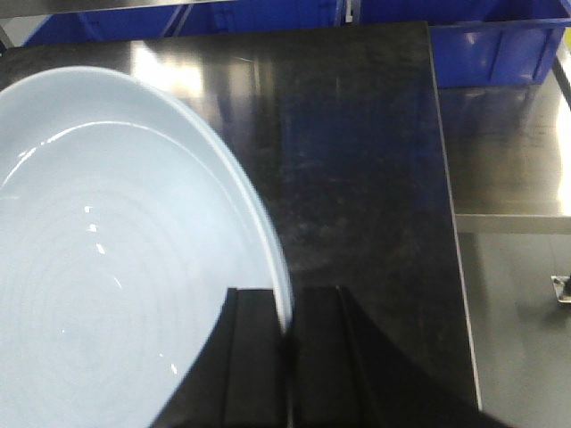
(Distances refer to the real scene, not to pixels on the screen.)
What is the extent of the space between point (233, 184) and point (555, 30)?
1.006 metres

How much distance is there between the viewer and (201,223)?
16.4cm

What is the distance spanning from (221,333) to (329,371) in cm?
2.5

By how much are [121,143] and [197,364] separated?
11.8cm

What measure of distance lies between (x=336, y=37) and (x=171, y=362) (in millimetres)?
447

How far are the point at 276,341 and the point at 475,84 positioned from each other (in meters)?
1.022

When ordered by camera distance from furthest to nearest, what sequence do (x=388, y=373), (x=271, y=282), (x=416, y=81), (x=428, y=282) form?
(x=416, y=81) > (x=428, y=282) > (x=271, y=282) > (x=388, y=373)

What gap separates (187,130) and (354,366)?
0.315 feet

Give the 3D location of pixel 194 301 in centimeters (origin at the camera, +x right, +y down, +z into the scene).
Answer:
(-3.4, 3.8, 16.5)

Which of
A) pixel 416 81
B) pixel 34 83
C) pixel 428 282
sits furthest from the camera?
pixel 416 81

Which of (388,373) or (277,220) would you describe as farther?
(277,220)

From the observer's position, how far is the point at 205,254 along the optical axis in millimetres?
164

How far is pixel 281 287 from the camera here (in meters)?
0.105

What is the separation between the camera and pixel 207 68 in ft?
1.741

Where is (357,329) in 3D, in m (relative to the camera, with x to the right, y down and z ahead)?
(0.015, 0.027, 0.093)

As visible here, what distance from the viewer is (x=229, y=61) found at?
53.1 centimetres

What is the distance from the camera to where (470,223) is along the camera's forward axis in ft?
2.633

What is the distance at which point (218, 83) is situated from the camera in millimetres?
504

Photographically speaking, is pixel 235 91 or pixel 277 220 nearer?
pixel 277 220

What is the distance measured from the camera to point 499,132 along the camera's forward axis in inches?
35.95

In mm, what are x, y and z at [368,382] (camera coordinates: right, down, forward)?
(14, 31, 76)

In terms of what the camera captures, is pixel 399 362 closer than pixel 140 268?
Yes

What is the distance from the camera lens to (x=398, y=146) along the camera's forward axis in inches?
15.38
